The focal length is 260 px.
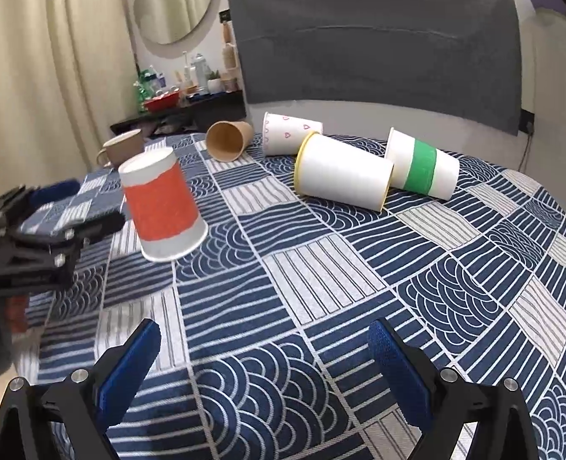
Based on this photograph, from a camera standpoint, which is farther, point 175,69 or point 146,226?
point 175,69

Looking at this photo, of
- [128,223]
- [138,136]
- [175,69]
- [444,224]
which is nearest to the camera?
[444,224]

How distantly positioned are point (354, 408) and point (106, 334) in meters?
0.183

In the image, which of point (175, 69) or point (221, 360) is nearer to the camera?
point (221, 360)

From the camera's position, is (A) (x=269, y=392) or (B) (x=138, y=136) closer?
(A) (x=269, y=392)

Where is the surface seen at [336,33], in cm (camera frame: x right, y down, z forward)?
(21.5, -73.4, 75.1)

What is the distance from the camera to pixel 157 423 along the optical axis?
0.104m

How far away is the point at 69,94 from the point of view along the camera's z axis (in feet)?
2.632

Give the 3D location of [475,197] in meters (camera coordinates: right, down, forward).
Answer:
(0.261, -0.049, 0.278)

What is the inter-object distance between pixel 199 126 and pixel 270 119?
645 millimetres

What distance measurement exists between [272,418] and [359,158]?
22.6cm

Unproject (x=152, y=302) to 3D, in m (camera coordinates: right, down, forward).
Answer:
(-0.104, 0.057, 0.184)

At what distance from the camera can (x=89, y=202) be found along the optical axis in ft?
1.225

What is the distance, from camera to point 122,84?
3.451ft

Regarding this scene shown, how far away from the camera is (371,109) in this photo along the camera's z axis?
879mm

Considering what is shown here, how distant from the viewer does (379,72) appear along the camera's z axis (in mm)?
780

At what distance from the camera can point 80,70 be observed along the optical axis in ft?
2.638

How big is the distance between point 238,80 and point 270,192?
3.200 feet

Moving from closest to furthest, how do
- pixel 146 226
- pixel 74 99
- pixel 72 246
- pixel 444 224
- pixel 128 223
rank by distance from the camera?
pixel 72 246
pixel 146 226
pixel 444 224
pixel 128 223
pixel 74 99

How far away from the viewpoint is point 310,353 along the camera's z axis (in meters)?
0.144

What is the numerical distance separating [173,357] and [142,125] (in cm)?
124.6

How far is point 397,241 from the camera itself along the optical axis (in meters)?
0.220

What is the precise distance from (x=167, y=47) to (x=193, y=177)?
46.58 inches
